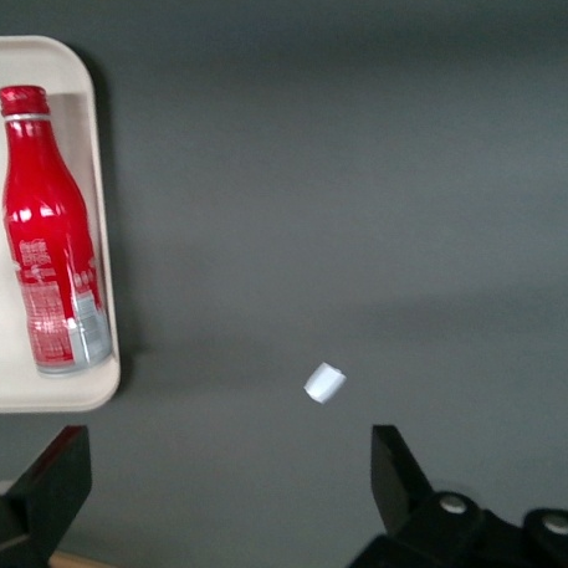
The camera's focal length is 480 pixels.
(1) Taking x to grow rightward, would the offset dx = x_object - x_centre for the bottle at (52, 251) be positive or negative?
Solution: Negative
(2) Seen from the reverse side of a transparent slide of this photo, which side of the bottle at (52, 251) is the small white scrap at (322, 384) on: right or left?
Solution: Left
